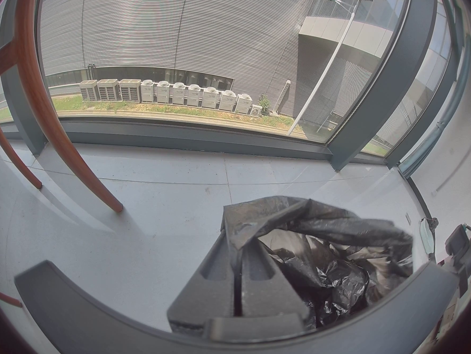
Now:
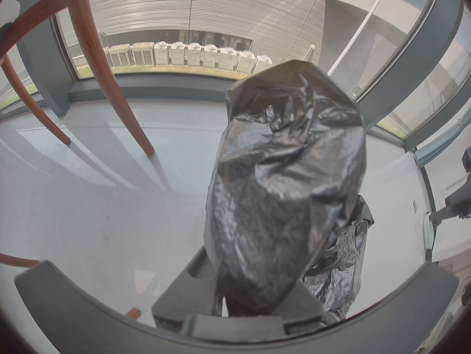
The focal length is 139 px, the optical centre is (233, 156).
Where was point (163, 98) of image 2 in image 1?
[138, 147]
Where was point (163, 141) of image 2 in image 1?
[135, 196]
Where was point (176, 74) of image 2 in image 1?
[154, 121]
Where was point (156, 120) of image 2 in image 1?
[129, 172]
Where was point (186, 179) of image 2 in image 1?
[158, 240]
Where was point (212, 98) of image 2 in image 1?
[189, 148]
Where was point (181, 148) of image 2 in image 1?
[153, 205]
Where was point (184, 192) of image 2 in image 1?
[156, 255]
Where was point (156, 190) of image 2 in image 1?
[127, 251]
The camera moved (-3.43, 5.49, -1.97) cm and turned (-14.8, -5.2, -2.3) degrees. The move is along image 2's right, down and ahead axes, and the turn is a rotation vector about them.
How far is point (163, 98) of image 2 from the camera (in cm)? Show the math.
In image 1: (138, 147)
Lens distortion: too large to triangulate
Depth: about 46.1 cm
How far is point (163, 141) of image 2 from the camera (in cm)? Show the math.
In image 1: (135, 196)
Lens distortion: too large to triangulate
Depth: about 38.8 cm
